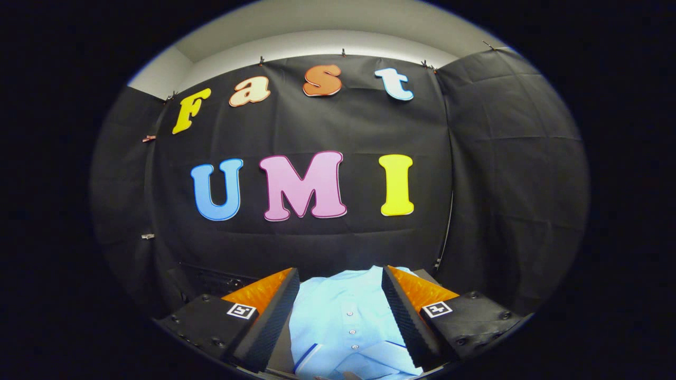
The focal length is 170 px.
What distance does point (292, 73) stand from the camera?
25.11 inches

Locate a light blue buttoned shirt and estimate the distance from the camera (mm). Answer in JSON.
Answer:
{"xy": [344, 316], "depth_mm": 231}

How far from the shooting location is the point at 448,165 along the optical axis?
72.4 centimetres

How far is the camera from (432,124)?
710 mm

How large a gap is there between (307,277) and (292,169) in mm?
542

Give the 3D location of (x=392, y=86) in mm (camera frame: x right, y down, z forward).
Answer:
(255, -644, 680)

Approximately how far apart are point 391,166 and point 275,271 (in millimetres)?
735

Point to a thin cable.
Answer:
(446, 237)

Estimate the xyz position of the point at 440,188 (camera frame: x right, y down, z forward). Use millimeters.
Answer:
(465, -49, 726)

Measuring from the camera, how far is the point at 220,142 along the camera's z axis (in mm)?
623

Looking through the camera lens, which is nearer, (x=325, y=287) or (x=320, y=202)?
(x=325, y=287)

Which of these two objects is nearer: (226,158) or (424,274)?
(424,274)

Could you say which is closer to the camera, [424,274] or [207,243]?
[424,274]

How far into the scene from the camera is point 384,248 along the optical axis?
0.72 metres

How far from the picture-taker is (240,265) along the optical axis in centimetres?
65.6

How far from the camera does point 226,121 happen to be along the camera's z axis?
0.62 m

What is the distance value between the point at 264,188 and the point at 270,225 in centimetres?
17.7

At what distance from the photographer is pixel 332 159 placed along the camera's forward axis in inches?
26.82

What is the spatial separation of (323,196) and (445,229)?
0.62 m
